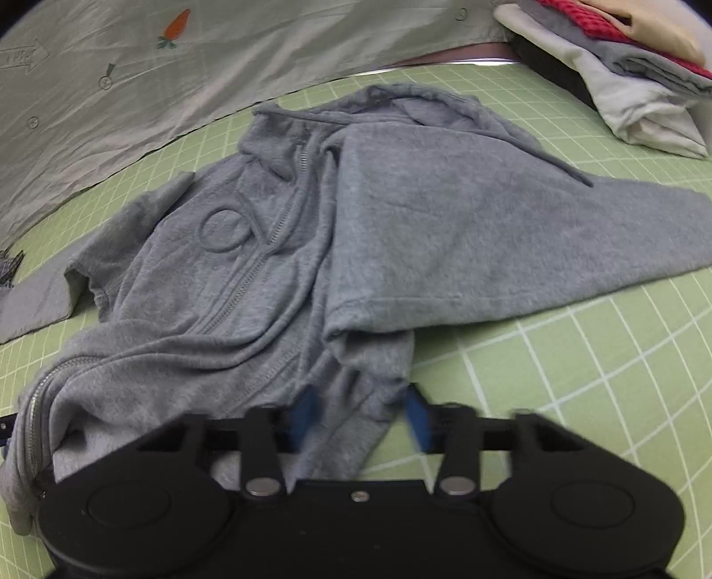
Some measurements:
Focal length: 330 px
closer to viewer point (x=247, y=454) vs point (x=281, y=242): point (x=247, y=454)
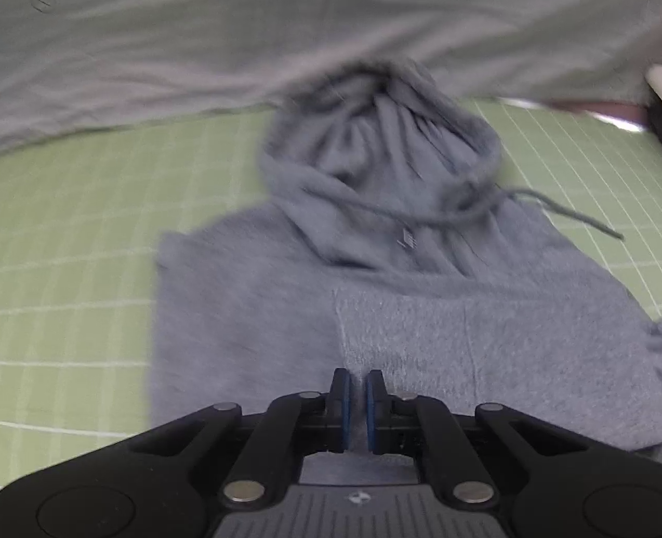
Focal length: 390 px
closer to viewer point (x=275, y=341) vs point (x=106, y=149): point (x=275, y=341)
